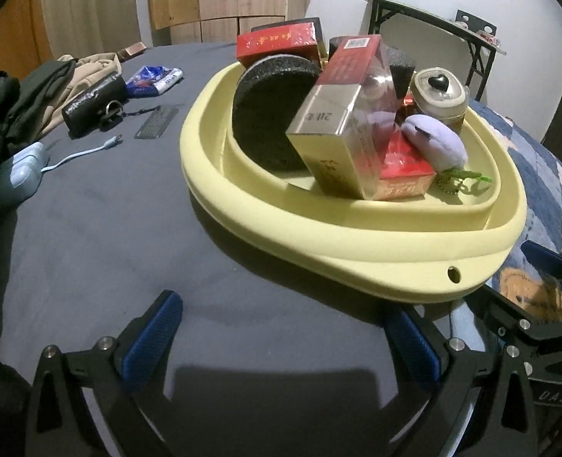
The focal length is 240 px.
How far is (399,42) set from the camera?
1.320 metres

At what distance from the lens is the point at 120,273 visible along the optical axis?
107 mm

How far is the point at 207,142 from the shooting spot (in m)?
0.130

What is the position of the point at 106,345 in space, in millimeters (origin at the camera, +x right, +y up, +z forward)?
(-64, -43, 61)

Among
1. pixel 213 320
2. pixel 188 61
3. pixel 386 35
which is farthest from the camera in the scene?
pixel 386 35

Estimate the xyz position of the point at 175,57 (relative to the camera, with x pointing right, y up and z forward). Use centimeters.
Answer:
(-19.0, 30.6, 31.0)

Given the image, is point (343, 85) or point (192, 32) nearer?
point (343, 85)

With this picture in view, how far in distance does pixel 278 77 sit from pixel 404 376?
0.516ft

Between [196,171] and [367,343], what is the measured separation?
112 millimetres

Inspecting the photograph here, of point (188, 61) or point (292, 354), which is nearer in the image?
point (292, 354)

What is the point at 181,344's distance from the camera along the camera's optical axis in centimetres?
9.0

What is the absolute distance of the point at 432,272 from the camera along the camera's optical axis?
78 mm

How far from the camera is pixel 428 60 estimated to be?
132.0 centimetres

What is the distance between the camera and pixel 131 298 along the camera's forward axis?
10.0 centimetres

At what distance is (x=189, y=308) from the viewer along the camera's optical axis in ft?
0.328

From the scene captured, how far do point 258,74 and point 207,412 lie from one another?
6.36 inches

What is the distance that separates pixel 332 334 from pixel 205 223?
88 millimetres

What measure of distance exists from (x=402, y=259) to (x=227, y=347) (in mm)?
81

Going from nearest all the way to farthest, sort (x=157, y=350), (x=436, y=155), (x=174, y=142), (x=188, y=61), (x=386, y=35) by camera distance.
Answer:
(x=157, y=350)
(x=436, y=155)
(x=174, y=142)
(x=188, y=61)
(x=386, y=35)

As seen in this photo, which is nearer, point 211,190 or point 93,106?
point 211,190

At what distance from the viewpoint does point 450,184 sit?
149 mm

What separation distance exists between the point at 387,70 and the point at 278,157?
3.35 inches

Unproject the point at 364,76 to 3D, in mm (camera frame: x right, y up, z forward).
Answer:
(35, 64, 80)
